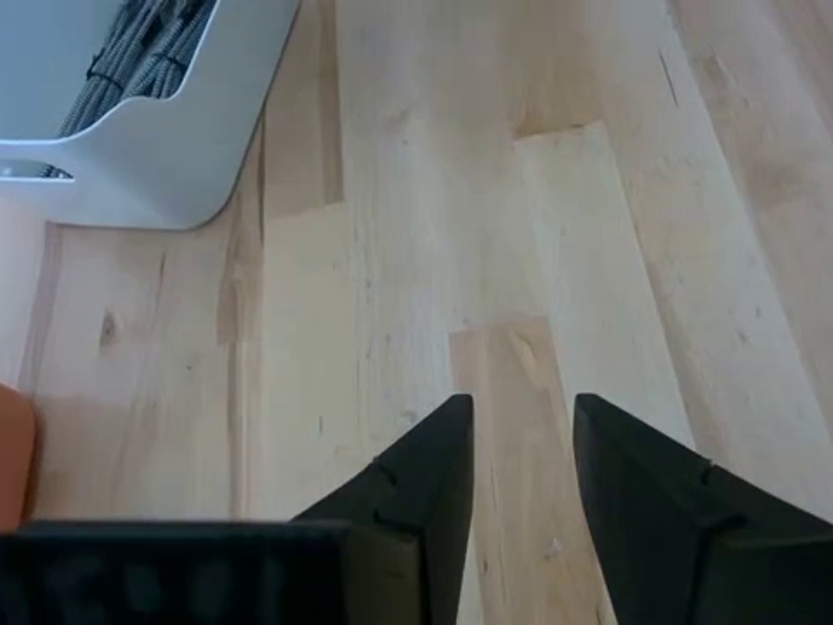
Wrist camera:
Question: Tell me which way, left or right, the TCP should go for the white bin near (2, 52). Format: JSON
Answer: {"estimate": "left"}

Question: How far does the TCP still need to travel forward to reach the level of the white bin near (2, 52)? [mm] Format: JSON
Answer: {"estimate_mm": 226}

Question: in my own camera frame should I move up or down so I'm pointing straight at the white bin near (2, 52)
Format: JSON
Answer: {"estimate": "up"}

